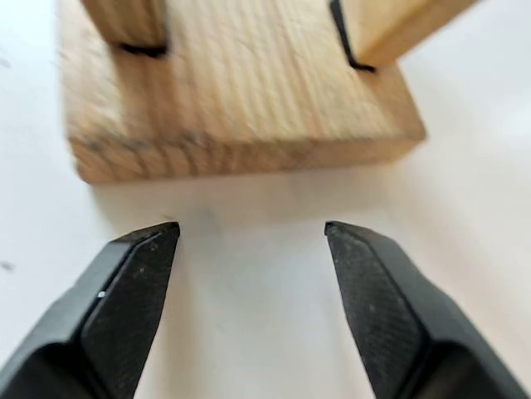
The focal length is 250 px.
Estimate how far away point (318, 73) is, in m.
0.111
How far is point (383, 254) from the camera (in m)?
0.067
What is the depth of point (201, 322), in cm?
9.4
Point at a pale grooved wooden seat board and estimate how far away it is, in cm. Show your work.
Pixel: (255, 91)
Edge pixels: (65, 92), (397, 70)
Span in pixels = sqrt((397 - 65)^2 + (92 - 70)^2) = 333 px
Real span ≈ 14.2 cm
Depth = focal length * real span / span in pixels = 250 * 14.2 / 333 = 10.7 cm
